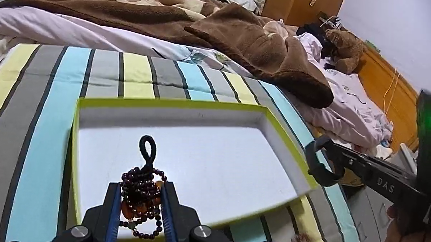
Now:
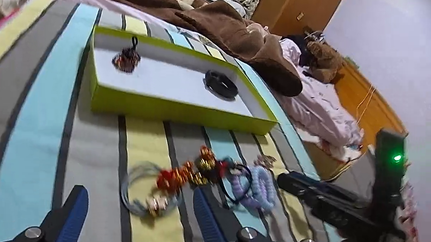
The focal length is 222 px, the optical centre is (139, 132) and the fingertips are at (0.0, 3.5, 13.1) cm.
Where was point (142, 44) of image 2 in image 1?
[143, 109]
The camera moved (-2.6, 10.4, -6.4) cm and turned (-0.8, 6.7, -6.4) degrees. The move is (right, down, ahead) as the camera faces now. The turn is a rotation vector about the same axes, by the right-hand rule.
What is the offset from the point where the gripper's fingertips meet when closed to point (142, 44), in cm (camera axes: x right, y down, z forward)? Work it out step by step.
Same point in image 1: (143, 109)
Lens distortion: too large to triangulate
Depth ~ 32.4 cm
Right of the camera ~ 0.5 cm
Down from the camera ~ -13.5 cm
Offset = (right, down, depth) - fingertips = (0.5, -13.5, 32.4) - (0.0, 3.5, 13.1) = (0.5, -17.0, 19.3) cm
Between the fingers? no
